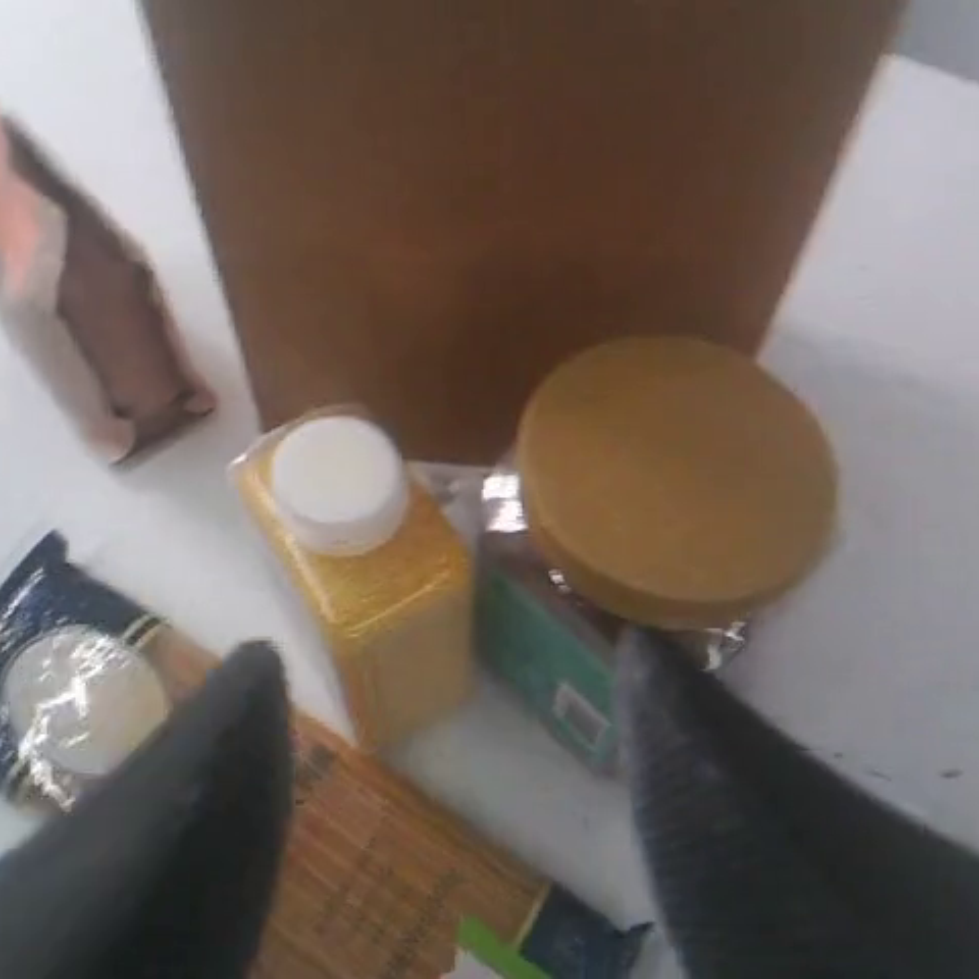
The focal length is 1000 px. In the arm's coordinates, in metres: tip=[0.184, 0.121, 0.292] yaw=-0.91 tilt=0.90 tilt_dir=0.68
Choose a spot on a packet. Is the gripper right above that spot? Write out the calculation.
Packet: pixel (78, 304)
Where the gripper would land: (425, 950)
Error right in the image ≈ -0.140 m
Error up in the image ≈ 0.220 m
Image right, in the arm's axes = (cos(yaw), sin(yaw)) = (cos(-0.91), sin(-0.91)) = (0.614, -0.790)
Image up, in the arm's axes = (-sin(yaw), cos(yaw)) = (0.790, 0.614)
Move = error right × image right + error up × image up = -0.140 × (0.614, -0.790) + 0.220 × (0.790, 0.614) = (0.088, 0.246) m
Goal = tip + move = (0.184, 0.121) + (0.088, 0.246) = (0.272, 0.367) m
Length of the move = √(0.088² + 0.246²) = 0.261 m
Lined up (within 0.02 m)? 0.261 ≥ 0.02, so no
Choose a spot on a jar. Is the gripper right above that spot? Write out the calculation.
Jar: pixel (663, 494)
Where the gripper would land: (425, 950)
Error right in the image ≈ 0.067 m
Error up in the image ≈ 0.107 m
Image right, in the arm's axes = (cos(yaw), sin(yaw)) = (cos(-0.91), sin(-0.91)) = (0.614, -0.790)
Image up, in the arm's axes = (-sin(yaw), cos(yaw)) = (0.790, 0.614)
Move = error right × image right + error up × image up = 0.067 × (0.614, -0.790) + 0.107 × (0.790, 0.614) = (0.126, 0.013) m
Goal = tip + move = (0.184, 0.121) + (0.126, 0.013) = (0.310, 0.134) m
Length of the move = √(0.126² + 0.013²) = 0.127 m
Lined up (within 0.02 m)? 0.127 ≥ 0.02, so no
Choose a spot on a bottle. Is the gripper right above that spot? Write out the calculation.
Bottle: pixel (364, 541)
Where the gripper would land: (425, 950)
Error right in the image ≈ -0.021 m
Error up in the image ≈ 0.099 m
Image right, in the arm's axes = (cos(yaw), sin(yaw)) = (cos(-0.91), sin(-0.91)) = (0.614, -0.790)
Image up, in the arm's axes = (-sin(yaw), cos(yaw)) = (0.790, 0.614)
Move = error right × image right + error up × image up = -0.021 × (0.614, -0.790) + 0.099 × (0.790, 0.614) = (0.065, 0.077) m
Goal = tip + move = (0.184, 0.121) + (0.065, 0.077) = (0.249, 0.198) m
Length of the move = √(0.065² + 0.077²) = 0.101 m
Lined up (within 0.02 m)? 0.101 ≥ 0.02, so no
